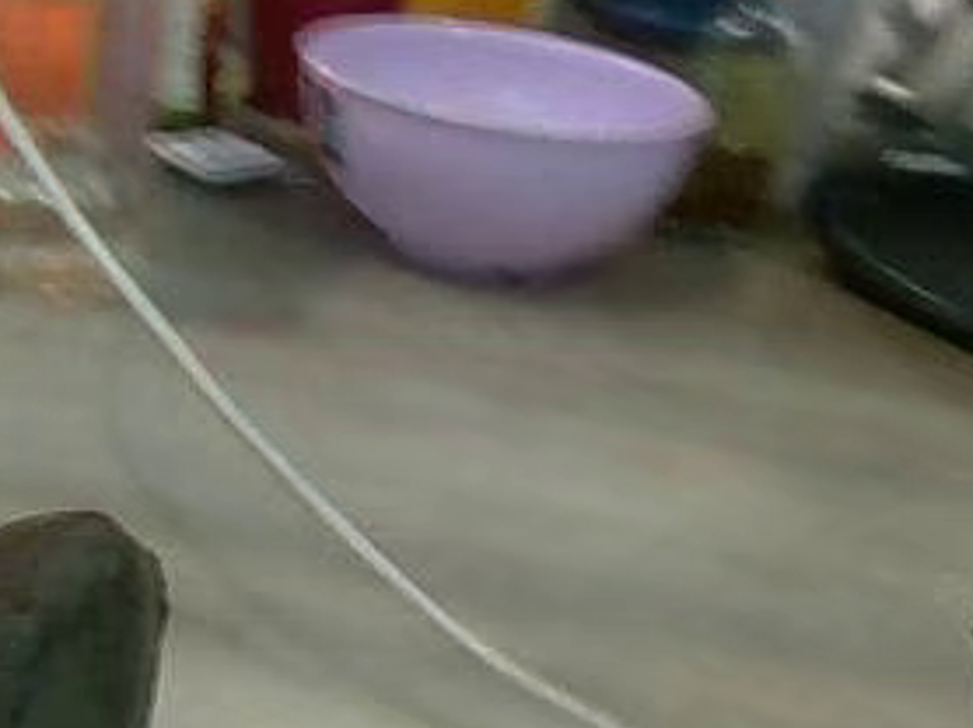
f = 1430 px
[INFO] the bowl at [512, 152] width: 12 cm
